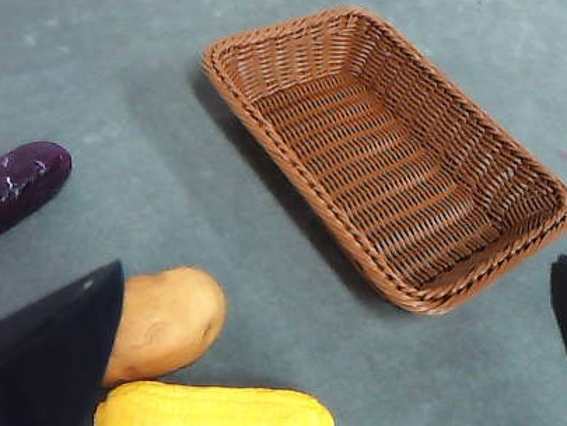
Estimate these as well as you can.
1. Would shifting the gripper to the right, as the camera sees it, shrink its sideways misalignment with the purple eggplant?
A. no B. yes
A
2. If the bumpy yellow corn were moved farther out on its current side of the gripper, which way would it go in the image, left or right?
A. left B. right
A
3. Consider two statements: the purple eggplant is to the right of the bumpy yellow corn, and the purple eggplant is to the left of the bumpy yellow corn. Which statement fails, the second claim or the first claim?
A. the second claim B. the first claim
B
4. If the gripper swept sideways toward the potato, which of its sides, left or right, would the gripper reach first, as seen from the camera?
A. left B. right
B
